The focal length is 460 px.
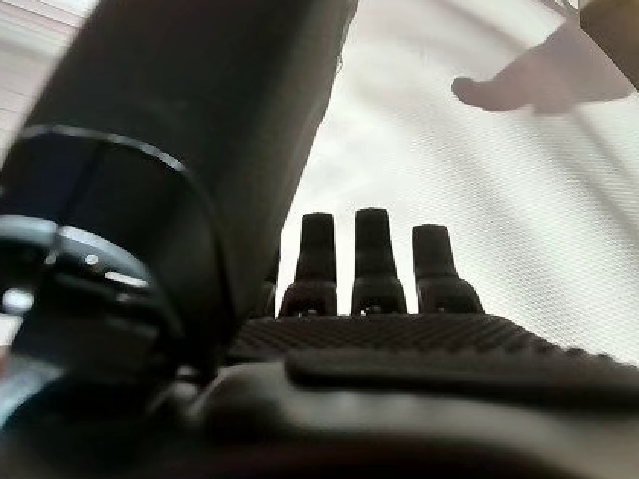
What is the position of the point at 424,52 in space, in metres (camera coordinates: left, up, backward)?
(-0.098, 0.175, -0.423)

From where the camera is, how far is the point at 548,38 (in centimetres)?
41.4

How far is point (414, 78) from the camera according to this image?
1.362 feet

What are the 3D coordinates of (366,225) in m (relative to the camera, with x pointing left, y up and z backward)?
(-0.017, 0.006, -0.170)

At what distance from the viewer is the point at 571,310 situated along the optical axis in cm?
30.1

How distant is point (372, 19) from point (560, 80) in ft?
0.625

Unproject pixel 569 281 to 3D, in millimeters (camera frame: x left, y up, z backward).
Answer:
(-161, -26, -308)

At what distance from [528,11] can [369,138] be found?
19.4cm

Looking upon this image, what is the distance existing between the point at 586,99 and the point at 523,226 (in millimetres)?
145

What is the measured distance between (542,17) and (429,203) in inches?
8.89

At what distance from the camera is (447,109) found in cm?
39.0

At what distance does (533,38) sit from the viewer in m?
0.413

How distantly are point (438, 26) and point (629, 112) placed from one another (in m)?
0.179

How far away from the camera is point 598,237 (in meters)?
0.318

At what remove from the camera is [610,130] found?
0.376 meters

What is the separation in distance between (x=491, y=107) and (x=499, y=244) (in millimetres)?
123

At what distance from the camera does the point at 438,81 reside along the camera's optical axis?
0.405m

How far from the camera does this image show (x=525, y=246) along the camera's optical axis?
0.324 meters
